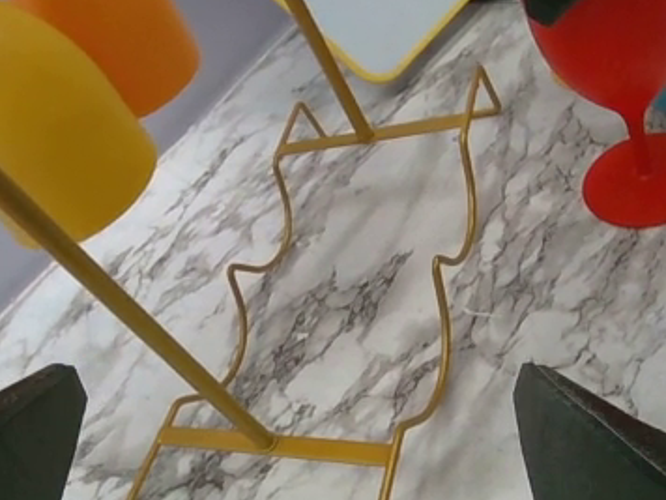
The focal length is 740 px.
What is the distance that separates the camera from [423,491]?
1.240 feet

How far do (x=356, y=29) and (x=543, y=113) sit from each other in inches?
6.70

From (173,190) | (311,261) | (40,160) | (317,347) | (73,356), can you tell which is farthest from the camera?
(173,190)

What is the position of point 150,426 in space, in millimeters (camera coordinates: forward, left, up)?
(500, 126, -122)

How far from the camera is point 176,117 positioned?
0.741 meters

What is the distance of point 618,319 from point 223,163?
1.287 ft

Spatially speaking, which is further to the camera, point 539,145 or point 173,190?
point 173,190

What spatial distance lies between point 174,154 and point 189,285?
0.628 ft

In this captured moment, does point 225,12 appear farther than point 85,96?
Yes

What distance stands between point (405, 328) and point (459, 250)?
64mm

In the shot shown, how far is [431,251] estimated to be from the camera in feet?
1.590

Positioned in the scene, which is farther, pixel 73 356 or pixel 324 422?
pixel 73 356

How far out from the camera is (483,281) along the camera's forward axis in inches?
17.65

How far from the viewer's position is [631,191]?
1.438 feet

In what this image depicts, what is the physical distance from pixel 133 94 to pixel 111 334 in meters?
0.267

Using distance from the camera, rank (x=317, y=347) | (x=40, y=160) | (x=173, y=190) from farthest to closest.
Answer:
1. (x=173, y=190)
2. (x=317, y=347)
3. (x=40, y=160)

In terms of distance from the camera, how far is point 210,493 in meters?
0.441

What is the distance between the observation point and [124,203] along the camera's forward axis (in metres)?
0.338

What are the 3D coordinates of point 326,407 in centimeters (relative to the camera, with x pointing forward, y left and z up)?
(44.2, 0.4, -9.6)

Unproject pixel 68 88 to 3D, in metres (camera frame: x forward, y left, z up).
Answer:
(0.310, 0.111, 0.067)

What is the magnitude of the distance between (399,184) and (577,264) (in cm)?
15.9

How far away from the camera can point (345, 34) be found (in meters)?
0.594

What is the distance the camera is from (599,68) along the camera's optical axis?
1.132 ft
